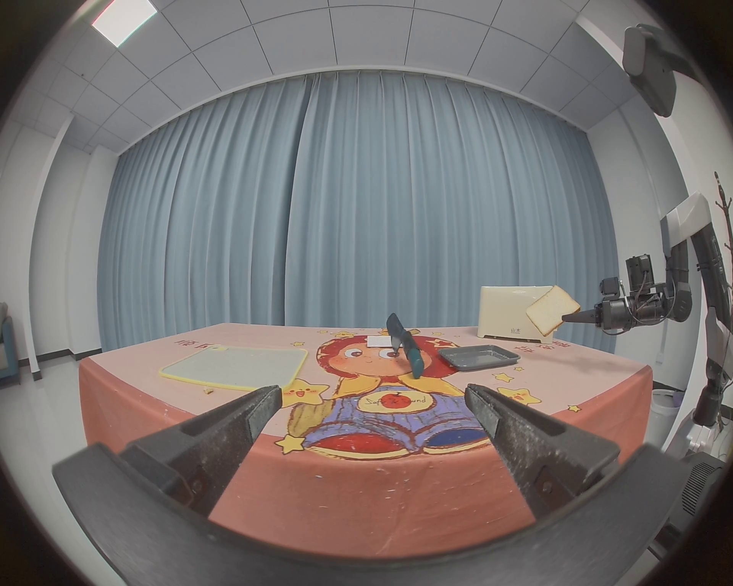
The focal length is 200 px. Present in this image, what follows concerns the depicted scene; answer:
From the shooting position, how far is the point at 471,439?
15.4 centimetres

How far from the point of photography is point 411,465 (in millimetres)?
136

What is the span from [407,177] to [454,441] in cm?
138.1

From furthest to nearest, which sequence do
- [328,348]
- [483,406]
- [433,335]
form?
1. [433,335]
2. [328,348]
3. [483,406]

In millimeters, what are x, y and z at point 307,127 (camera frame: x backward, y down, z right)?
(-1176, -1222, -435)

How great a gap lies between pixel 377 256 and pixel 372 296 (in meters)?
0.244

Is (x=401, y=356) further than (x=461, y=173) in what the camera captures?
No

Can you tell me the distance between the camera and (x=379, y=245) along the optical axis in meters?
1.181

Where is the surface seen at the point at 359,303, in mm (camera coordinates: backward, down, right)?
(-1200, 66, -41)

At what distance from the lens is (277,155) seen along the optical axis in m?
1.197

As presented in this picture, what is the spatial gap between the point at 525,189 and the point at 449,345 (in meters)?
1.406

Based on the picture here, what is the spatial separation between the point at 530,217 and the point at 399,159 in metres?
1.006

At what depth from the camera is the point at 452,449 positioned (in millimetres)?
145

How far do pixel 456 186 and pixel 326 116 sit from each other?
43.69 inches

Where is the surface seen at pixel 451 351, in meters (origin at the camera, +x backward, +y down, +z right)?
(-0.415, 0.131, 0.190)

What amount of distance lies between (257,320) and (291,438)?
1.212m

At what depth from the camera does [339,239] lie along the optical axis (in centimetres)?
121.6

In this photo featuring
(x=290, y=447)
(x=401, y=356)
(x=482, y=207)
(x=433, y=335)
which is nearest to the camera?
(x=290, y=447)

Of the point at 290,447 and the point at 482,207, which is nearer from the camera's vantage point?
the point at 290,447

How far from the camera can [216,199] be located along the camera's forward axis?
1193 millimetres

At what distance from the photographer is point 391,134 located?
117.3 cm

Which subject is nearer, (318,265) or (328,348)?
(328,348)

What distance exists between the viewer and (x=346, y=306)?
47.46 inches
